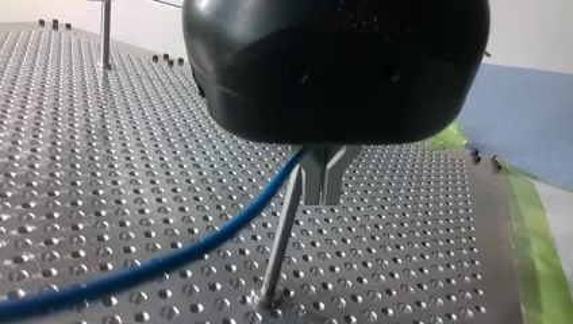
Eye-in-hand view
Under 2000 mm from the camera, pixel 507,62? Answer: yes
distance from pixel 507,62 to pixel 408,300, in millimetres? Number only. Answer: 1049
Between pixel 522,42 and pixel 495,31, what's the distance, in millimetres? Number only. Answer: 76
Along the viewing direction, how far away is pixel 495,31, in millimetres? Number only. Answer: 1092
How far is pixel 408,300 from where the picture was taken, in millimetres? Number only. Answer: 270
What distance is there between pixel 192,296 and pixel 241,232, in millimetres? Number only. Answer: 72
